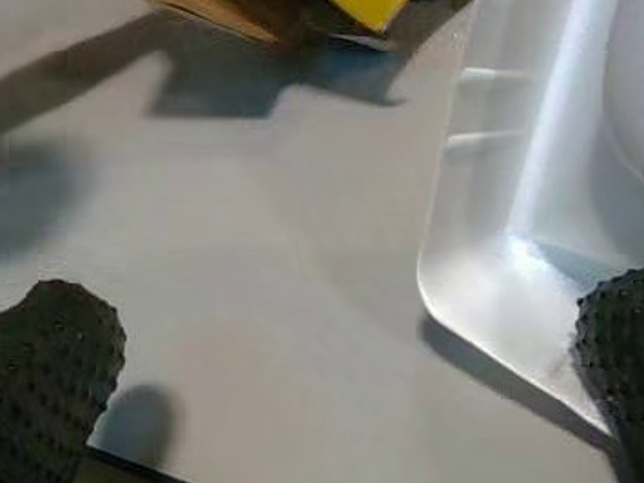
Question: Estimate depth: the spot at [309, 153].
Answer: 150 millimeters.

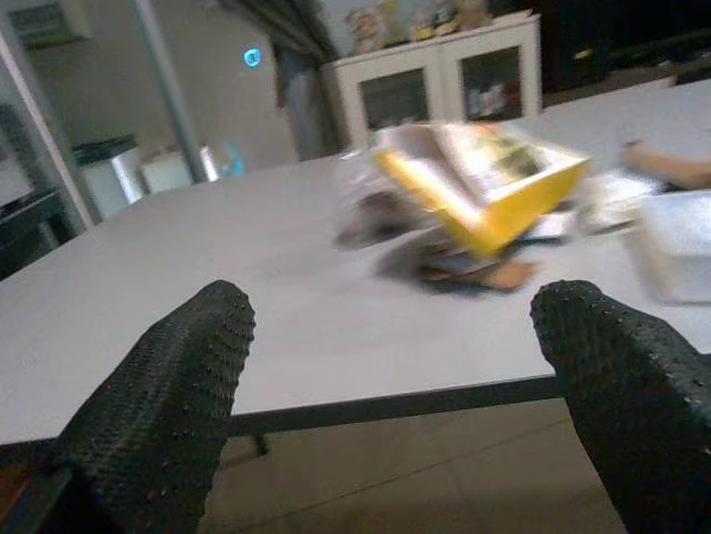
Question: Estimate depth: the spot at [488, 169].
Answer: 306 millimeters.

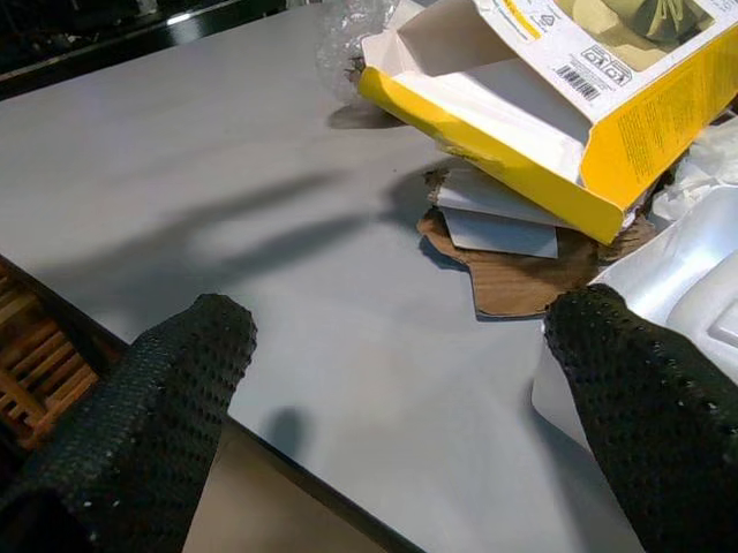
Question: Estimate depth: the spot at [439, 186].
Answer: 189 millimeters.

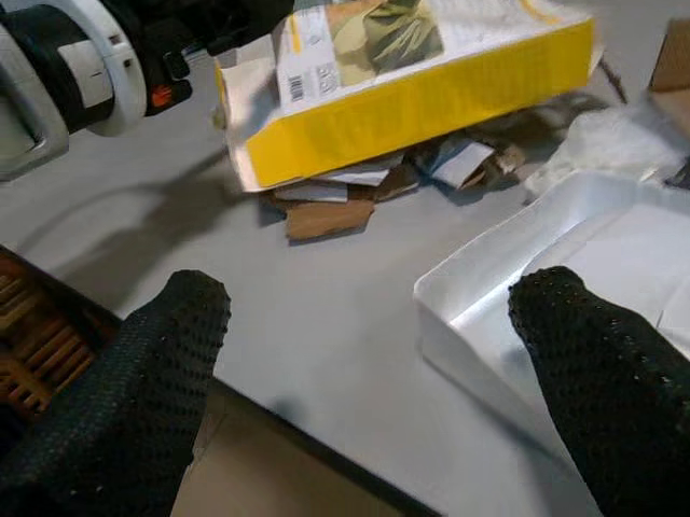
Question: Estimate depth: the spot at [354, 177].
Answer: 213 millimeters.

